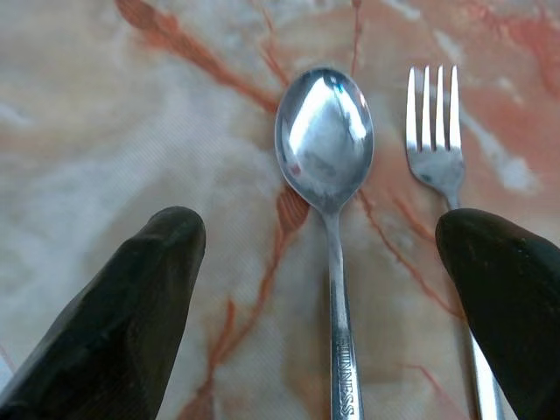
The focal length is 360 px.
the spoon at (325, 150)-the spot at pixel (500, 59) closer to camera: spoon at (325, 150)
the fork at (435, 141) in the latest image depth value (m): 0.148
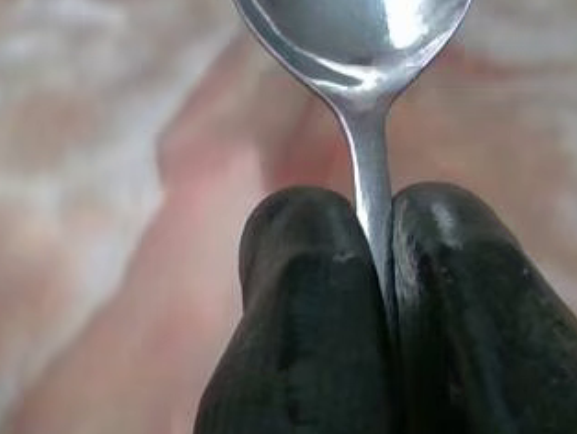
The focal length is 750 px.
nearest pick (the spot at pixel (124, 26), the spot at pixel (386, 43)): spot at pixel (386, 43)
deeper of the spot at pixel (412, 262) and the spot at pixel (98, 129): spot at pixel (98, 129)
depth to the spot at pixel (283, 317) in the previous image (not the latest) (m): 0.129
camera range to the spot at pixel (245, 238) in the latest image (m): 0.101
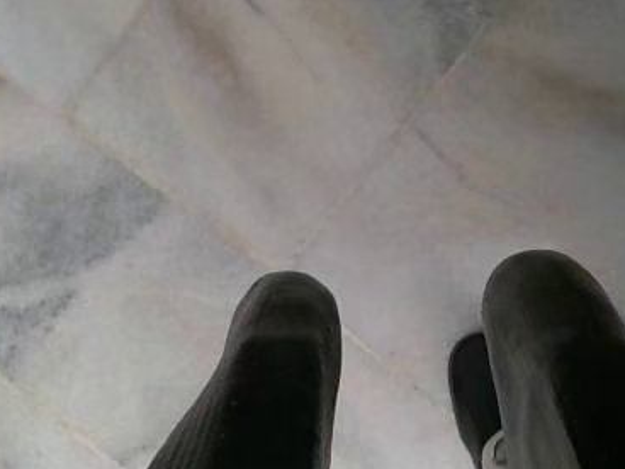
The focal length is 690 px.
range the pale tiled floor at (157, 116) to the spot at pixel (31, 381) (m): 0.297
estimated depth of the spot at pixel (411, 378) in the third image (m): 0.648
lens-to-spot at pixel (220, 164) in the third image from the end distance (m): 0.150
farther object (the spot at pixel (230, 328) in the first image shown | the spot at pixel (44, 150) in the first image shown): spot at pixel (44, 150) in the first image shown
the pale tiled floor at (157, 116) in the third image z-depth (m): 0.702
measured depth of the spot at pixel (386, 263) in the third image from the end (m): 0.134
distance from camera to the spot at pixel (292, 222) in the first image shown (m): 0.140
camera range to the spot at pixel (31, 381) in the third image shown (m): 0.717
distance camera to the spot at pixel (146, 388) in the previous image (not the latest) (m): 0.167
